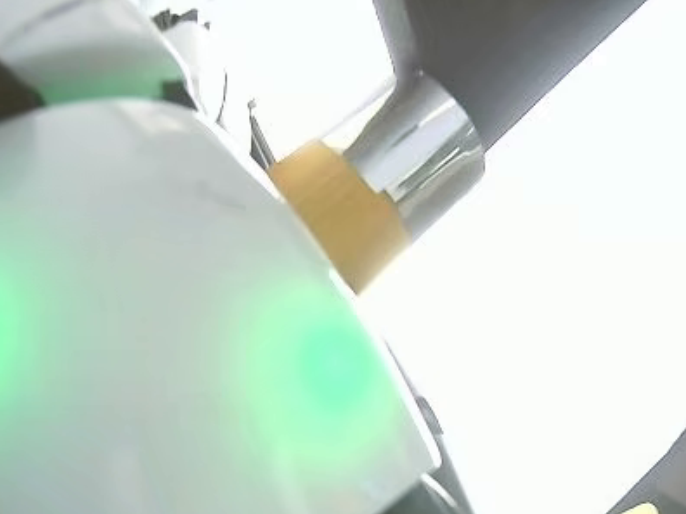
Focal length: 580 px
Let me know the depth of the spot at pixel (x=678, y=314). In cm, please. Answer: approx. 55 centimetres
So how far away from us is the spot at pixel (x=600, y=250) in this picture in cm? Answer: approx. 45 centimetres
Checking: how far is the spot at pixel (x=678, y=314) from the spot at pixel (x=600, y=250) in cm? Answer: approx. 18 centimetres
Is the camera closer to the spot at pixel (x=681, y=473) than to the spot at pixel (x=589, y=333)? True or false? Answer: false
Of the spot at pixel (x=681, y=255) and the spot at pixel (x=596, y=154), which one is farther from the camera? Answer: the spot at pixel (x=681, y=255)
what's the real distance the spot at pixel (x=681, y=473) to the spot at pixel (x=589, y=333)
In cm, please. Answer: approx. 178 centimetres
